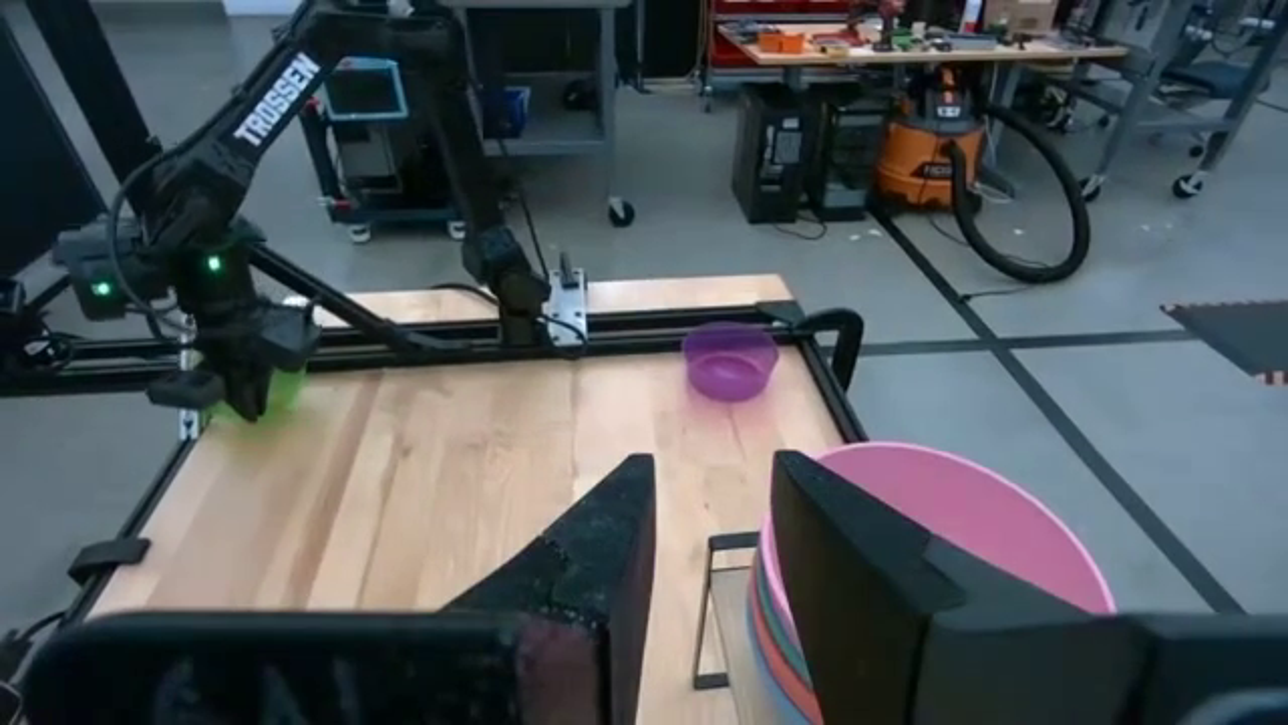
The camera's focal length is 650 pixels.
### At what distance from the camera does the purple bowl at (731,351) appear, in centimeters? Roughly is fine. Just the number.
84

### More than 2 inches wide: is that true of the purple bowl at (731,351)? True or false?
True

